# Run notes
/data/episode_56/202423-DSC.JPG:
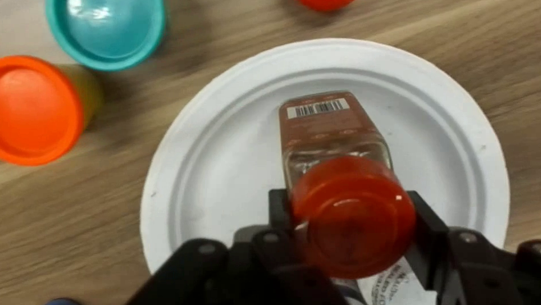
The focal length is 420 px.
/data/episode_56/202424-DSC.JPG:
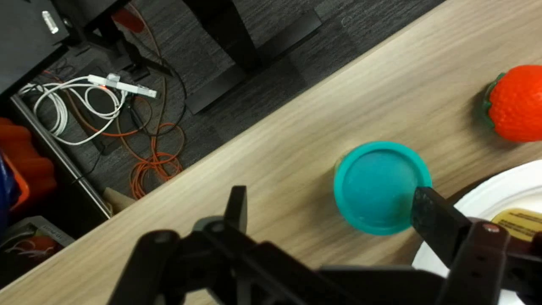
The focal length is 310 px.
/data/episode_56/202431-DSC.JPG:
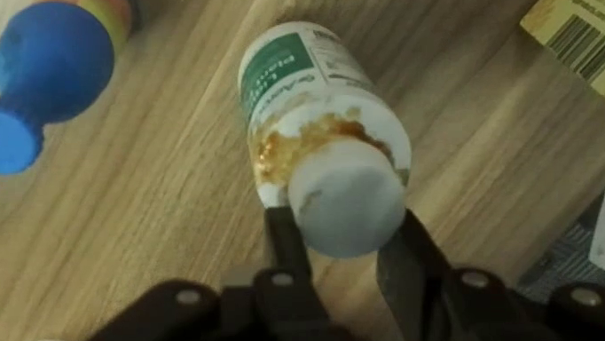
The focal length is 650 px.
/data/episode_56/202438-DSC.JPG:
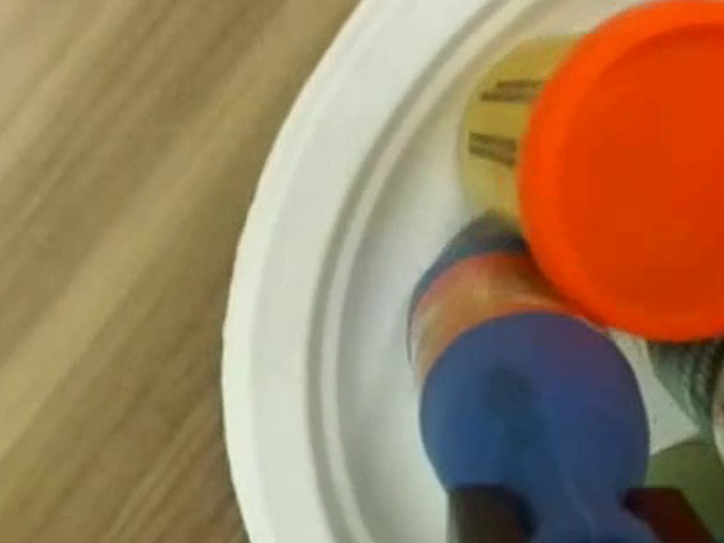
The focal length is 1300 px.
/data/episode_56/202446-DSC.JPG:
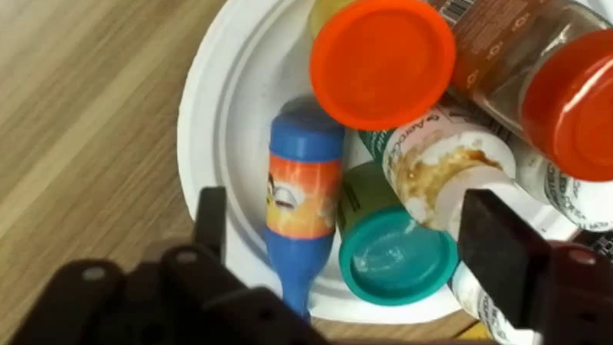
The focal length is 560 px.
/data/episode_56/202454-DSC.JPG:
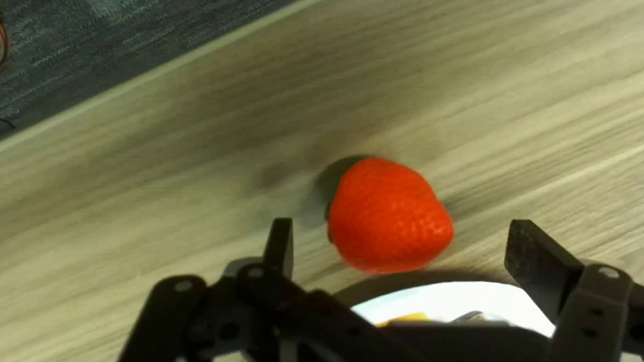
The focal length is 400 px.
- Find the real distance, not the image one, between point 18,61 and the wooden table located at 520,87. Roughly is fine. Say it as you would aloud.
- one hundred thirty-five centimetres
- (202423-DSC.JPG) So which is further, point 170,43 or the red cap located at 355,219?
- point 170,43
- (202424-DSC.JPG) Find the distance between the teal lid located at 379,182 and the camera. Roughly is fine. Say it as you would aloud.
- seventeen centimetres
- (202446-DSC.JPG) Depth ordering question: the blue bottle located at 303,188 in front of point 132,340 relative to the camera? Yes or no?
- no
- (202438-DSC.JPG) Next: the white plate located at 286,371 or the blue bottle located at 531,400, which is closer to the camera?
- the blue bottle
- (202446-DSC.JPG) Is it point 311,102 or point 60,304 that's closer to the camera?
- point 60,304
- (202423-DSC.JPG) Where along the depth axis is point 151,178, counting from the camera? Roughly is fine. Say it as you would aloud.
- twenty-four centimetres
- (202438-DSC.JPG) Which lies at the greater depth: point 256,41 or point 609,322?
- point 256,41
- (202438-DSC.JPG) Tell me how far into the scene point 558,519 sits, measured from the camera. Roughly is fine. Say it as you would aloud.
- fifteen centimetres
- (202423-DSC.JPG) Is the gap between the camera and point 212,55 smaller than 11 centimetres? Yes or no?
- no
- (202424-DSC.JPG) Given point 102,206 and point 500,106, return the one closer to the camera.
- point 500,106
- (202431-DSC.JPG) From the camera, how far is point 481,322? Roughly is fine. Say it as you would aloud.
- eleven centimetres
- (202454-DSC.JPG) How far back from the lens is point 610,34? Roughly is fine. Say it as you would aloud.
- seventeen centimetres
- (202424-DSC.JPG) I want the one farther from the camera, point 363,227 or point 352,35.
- point 352,35
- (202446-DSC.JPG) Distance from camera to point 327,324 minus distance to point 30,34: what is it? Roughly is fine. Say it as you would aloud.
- twelve centimetres
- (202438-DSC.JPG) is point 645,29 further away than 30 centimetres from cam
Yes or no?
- no
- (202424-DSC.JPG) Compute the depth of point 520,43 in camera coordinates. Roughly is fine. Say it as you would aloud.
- twenty-one centimetres
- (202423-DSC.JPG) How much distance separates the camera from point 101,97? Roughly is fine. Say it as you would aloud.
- twenty-four centimetres
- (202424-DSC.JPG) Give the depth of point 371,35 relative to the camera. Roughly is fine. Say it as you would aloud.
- one hundred twenty-six centimetres
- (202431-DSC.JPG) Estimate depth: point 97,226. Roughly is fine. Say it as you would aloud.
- twenty-nine centimetres
